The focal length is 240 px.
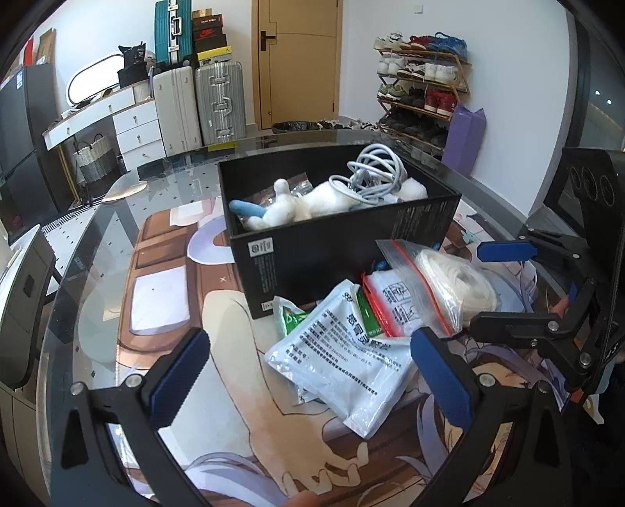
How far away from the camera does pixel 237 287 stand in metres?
0.18

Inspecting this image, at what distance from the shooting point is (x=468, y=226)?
0.26 metres

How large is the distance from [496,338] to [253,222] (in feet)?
0.54

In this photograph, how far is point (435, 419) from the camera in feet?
0.36

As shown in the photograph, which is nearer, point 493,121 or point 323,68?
point 493,121

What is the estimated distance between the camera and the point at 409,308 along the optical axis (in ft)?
0.47

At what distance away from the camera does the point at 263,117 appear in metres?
2.03

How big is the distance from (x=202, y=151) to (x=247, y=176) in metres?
0.35

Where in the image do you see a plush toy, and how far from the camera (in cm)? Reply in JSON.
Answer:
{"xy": [289, 203], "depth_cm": 15.6}

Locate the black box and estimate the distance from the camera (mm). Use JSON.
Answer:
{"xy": [312, 249], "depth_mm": 138}

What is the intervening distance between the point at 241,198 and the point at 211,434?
19.7cm

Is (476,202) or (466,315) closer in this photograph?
(466,315)

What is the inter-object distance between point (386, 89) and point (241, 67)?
105.7 centimetres

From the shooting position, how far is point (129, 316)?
0.15 m

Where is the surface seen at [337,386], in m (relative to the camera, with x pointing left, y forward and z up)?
(-0.015, 0.121, -0.071)

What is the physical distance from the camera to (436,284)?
0.14 metres

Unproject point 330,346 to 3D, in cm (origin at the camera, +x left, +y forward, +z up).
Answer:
(-1.1, 13.2, -5.0)

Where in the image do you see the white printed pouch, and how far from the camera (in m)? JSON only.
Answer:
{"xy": [340, 358], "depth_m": 0.129}

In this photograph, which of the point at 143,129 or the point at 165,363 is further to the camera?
the point at 143,129

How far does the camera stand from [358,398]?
4.60 inches

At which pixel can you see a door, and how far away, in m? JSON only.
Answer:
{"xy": [300, 58], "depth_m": 1.713}
